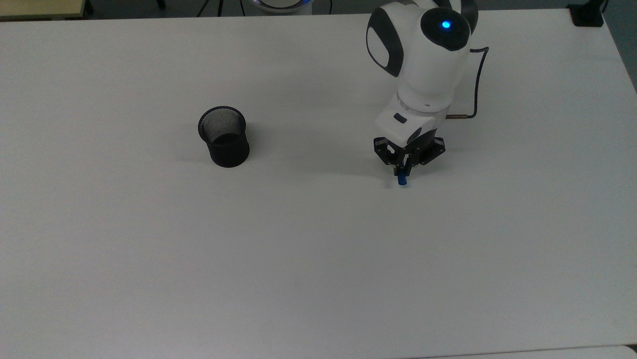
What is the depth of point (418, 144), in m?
0.764
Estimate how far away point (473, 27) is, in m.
0.695
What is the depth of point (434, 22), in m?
0.597
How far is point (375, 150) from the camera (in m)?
0.820
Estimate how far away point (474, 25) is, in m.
0.696
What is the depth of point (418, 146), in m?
0.769
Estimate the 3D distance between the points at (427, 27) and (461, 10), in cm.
12.3
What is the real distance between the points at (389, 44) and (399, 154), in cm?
23.2
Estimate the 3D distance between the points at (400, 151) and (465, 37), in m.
0.259
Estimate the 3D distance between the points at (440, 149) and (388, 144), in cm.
9.6
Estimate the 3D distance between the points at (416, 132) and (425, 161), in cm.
16.5
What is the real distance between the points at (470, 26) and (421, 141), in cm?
19.5
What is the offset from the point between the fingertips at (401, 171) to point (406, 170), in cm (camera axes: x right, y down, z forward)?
0.8, -0.2, -0.9
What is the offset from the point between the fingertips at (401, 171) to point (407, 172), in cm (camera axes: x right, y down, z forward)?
0.9, 0.1, -1.7
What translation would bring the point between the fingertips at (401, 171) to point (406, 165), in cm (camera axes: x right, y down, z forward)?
0.8, -1.2, -1.6
